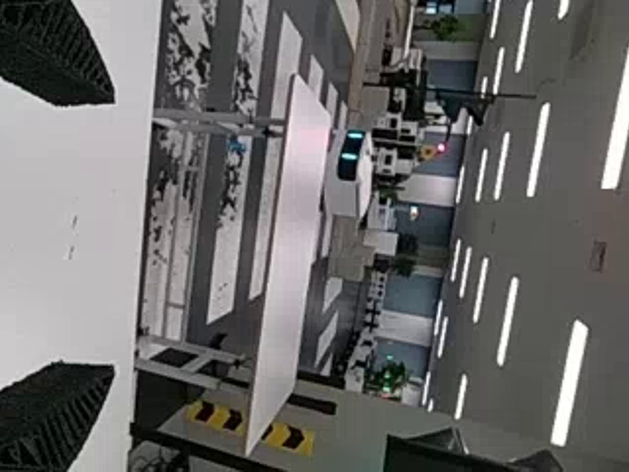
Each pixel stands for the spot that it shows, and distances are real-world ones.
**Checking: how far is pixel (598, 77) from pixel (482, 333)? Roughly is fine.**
About 4.3 m

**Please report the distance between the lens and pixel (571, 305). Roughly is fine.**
About 4.2 m

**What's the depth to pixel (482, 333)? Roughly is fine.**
About 7.4 m

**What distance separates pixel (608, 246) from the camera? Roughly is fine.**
About 3.7 m

